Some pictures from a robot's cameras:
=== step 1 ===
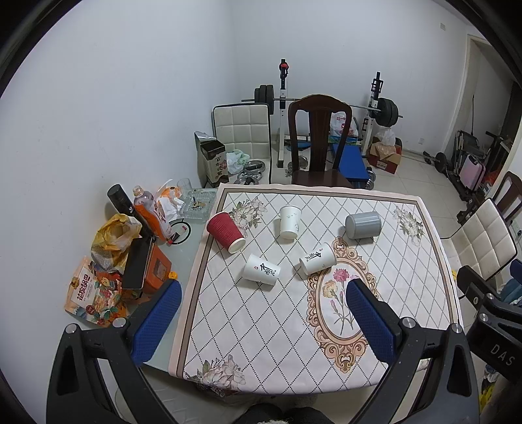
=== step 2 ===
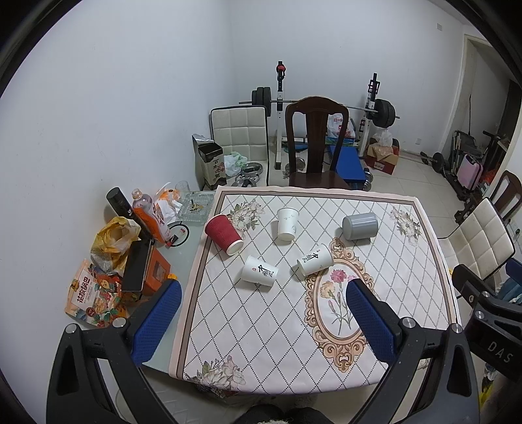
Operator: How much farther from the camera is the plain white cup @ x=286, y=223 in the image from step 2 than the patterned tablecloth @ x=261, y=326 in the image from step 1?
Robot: 0.140 m
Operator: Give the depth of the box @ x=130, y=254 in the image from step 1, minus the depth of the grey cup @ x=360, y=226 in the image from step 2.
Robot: -0.098 m
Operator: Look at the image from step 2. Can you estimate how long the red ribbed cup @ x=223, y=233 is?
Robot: 0.125 m
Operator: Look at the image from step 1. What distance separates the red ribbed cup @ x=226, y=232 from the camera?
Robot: 0.563 m
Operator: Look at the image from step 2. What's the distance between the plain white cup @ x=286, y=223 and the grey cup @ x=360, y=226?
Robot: 0.224 m
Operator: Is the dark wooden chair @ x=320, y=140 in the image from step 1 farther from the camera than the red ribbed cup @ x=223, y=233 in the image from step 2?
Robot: Yes
